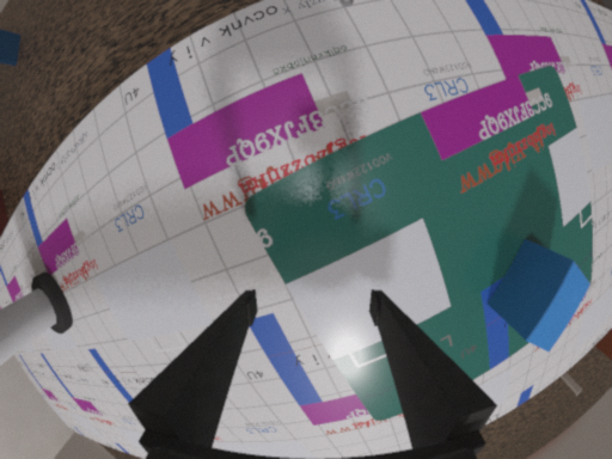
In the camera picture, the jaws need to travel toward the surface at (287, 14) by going up.
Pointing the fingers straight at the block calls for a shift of 174 mm to the right and 6 mm down.
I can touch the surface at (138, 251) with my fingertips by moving 156 mm to the left, 10 mm up and 50 mm forward.
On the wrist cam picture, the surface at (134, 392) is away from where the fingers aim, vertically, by 208 mm down.
